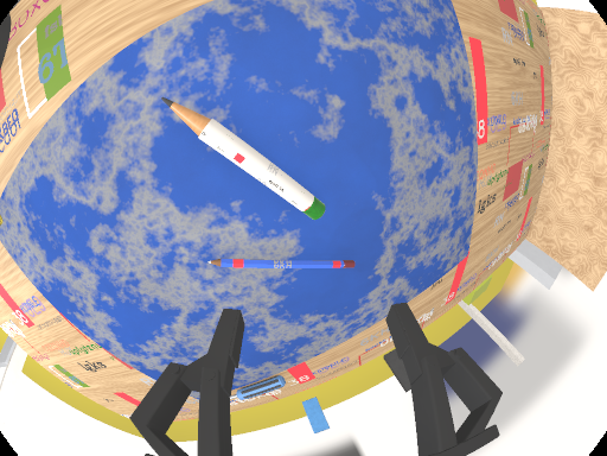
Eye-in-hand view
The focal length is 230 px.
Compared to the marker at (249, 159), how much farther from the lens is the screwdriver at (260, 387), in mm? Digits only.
136
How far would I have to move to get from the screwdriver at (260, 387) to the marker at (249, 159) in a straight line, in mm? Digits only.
294
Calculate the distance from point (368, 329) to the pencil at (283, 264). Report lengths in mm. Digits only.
192
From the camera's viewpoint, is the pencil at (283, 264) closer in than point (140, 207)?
no
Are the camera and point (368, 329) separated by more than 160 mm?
yes
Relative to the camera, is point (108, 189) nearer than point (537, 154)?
yes
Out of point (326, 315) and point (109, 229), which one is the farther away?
point (326, 315)
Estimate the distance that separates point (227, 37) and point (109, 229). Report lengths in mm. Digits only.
147
